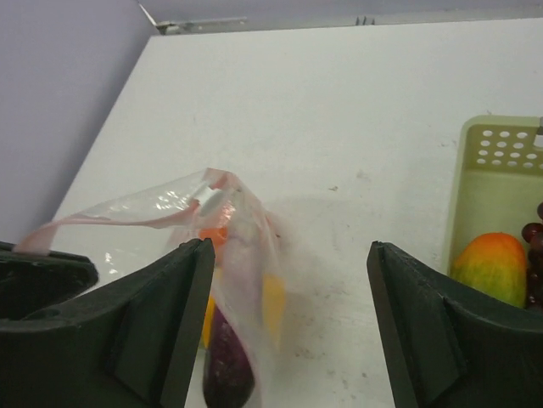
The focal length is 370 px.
Which is farther out, point (506, 273) or point (394, 262)?

Point (506, 273).

Does the camera see point (526, 231) at a greater distance than point (423, 297)? Reply YES or NO.

YES.

What depth would a depth sensor at the camera report for point (461, 229)? (Unit: centimeters)

37.8 cm.

Is point (56, 161) nearer the camera than point (501, 235), or is it the reverse?

Point (501, 235).

